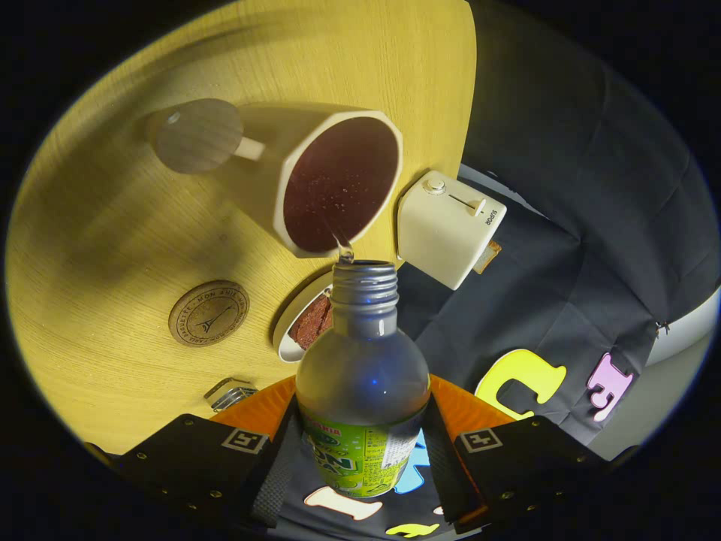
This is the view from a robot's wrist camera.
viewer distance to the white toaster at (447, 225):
34.9 centimeters
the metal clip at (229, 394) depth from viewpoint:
25.8 centimeters
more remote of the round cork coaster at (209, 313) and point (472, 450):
the round cork coaster at (209, 313)
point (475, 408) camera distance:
8.7 centimeters
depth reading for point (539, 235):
77.0 centimeters
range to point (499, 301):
69.5 centimeters
